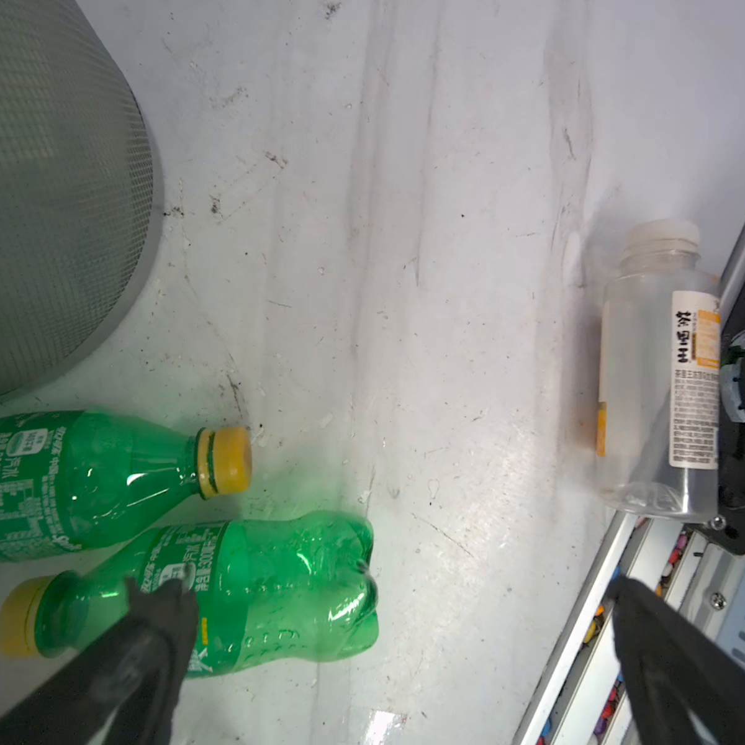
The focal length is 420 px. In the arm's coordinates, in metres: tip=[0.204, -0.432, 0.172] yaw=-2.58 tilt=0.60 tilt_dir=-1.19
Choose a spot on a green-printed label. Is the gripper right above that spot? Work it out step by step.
Green-printed label: pixel (21, 467)
Spot straight below the gripper: (377, 494)
Error right in the picture ≈ -0.145 m
Error up in the picture ≈ 0.023 m
Picture right, in the arm's axes = (cos(yaw), sin(yaw)) = (cos(-2.58), sin(-2.58)) = (-0.846, -0.533)
Picture up, in the arm's axes = (-sin(yaw), cos(yaw)) = (0.533, -0.846)
Move = error right · picture right + error up · picture up = -0.145 · (-0.846, -0.533) + 0.023 · (0.533, -0.846) = (0.135, 0.058) m
New position = tip + move = (0.204, -0.432) + (0.135, 0.058) = (0.339, -0.374) m
Distance to move = √(0.135² + 0.058²) = 0.147 m
Lined up (within 0.02 m)? 0.147 ≥ 0.02, so no
